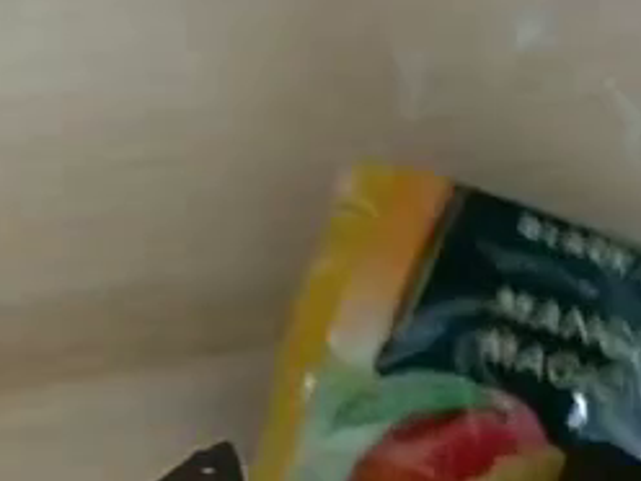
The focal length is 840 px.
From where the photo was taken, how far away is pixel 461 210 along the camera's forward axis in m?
0.098

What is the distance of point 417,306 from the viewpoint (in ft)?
0.320

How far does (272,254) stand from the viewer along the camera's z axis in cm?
10.7

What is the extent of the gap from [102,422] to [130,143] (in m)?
0.040

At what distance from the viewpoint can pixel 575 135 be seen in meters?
0.102

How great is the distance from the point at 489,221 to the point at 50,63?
54mm

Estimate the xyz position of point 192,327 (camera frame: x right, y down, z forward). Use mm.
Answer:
(-17, 12, 109)

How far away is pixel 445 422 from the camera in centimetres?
9.7

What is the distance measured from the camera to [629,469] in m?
0.091

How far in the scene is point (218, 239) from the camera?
0.106 metres

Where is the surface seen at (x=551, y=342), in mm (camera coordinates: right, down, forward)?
(27, 12, 99)

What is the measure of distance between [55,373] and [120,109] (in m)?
0.037

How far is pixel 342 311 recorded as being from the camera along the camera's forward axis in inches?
3.85

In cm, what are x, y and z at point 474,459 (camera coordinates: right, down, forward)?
(1.8, 2.6, 9.7)

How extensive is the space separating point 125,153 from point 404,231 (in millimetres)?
35

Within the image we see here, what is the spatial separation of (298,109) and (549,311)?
0.038 metres

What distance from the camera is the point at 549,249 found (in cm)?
9.8
